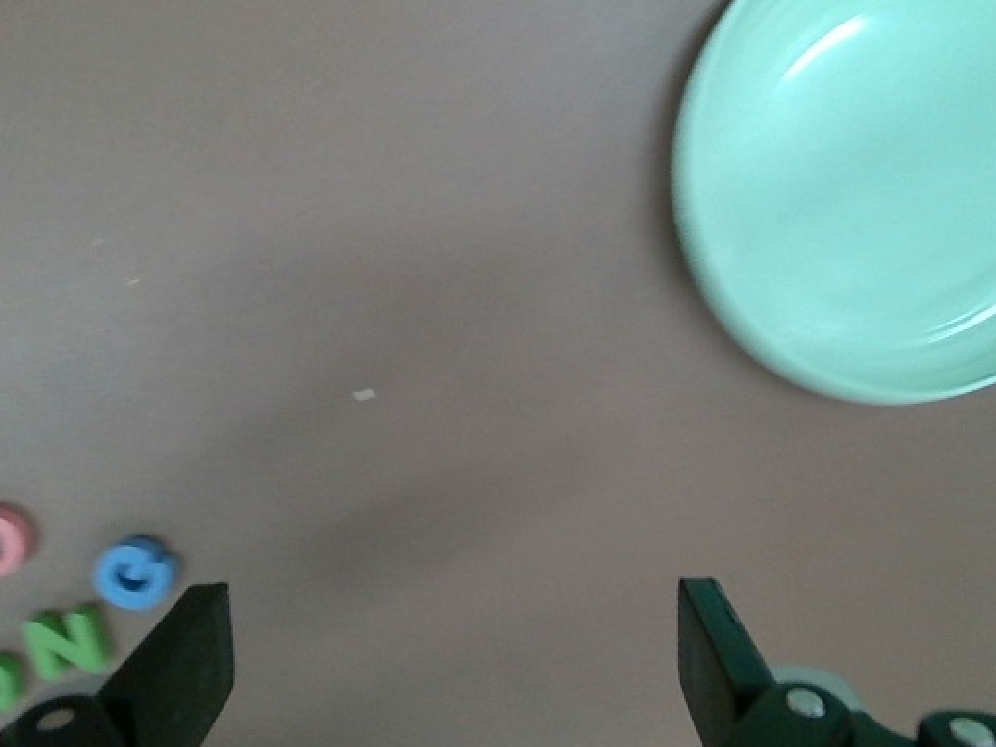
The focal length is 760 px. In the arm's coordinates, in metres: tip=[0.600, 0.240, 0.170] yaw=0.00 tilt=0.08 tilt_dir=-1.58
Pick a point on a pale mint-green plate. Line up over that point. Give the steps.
Pale mint-green plate: pixel (902, 134)
Spot straight below the gripper: (476, 381)
Offset right in the image: about 0.177 m
Offset up in the image: about 0.103 m
Image right, in the arm's axes = (cos(yaw), sin(yaw)) = (cos(0.00), sin(0.00)) = (1.000, 0.000)
Image up, in the arm's axes = (-sin(yaw), cos(yaw)) = (0.000, 1.000)
Move = offset right * image right + offset up * image up = 0.177 * (1.000, 0.000) + 0.103 * (0.000, 1.000) = (0.177, 0.103) m
Goal = tip + move = (0.600, 0.240) + (0.177, 0.103) = (0.777, 0.343) m
Length of the move = sqrt(0.177^2 + 0.103^2) = 0.205 m
Lined up before the move (within 0.02 m)? 0.205 >= 0.02, so no
